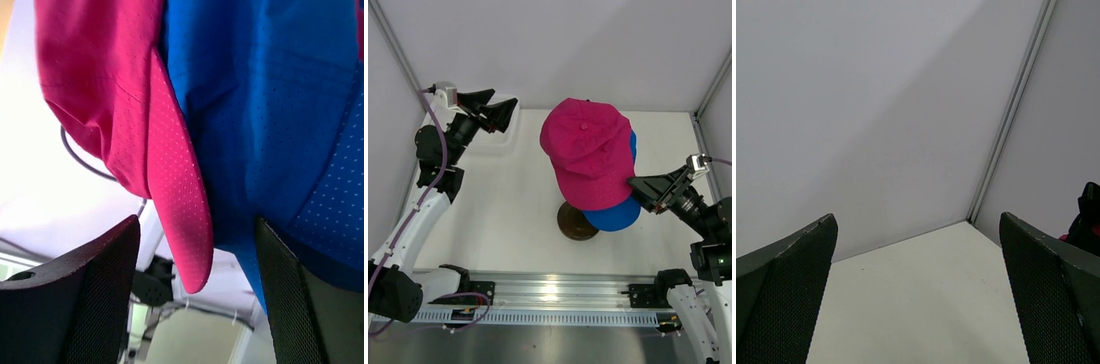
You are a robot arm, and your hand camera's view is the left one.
The magenta brim at (180, 227) is it farther from camera than the spot at (150, 207)?
(A) No
(B) Yes
A
Which of the spot at (334, 283) and the blue cap at (258, 114) is the camera farther from?
(A) the blue cap at (258, 114)
(B) the spot at (334, 283)
A
The spot at (37, 100) is how far from the camera?
(A) 16.4 inches
(B) 8.1 inches
(C) 33.2 inches
(D) 4.0 inches
C
Between the spot at (26, 72) and the spot at (169, 279), which is at greater depth?
(A) the spot at (26, 72)
(B) the spot at (169, 279)
A
Which of the spot at (227, 303) and the spot at (251, 86) is at the front, depth-wise?
(A) the spot at (251, 86)
(B) the spot at (227, 303)
A
